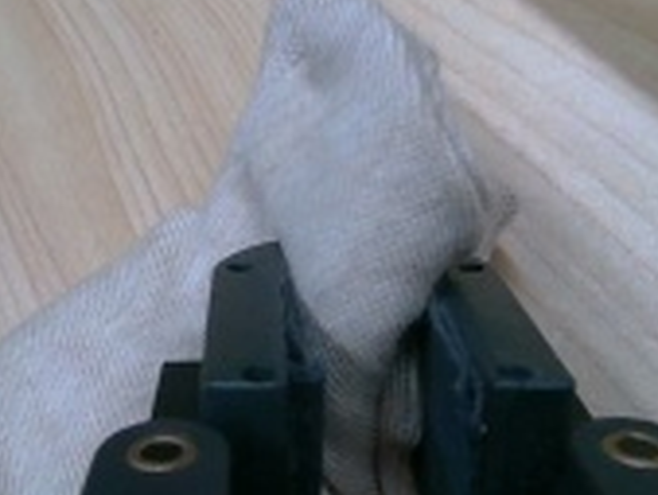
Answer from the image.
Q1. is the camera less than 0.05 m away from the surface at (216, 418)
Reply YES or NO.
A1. NO

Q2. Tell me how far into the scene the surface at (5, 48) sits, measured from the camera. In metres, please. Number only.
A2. 0.183

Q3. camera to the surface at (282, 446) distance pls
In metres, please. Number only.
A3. 0.069

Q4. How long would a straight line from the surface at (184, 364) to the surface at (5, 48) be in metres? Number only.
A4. 0.125

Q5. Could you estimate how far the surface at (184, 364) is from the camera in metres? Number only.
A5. 0.087

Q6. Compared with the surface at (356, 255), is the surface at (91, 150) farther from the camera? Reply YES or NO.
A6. YES

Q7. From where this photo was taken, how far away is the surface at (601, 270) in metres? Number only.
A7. 0.123

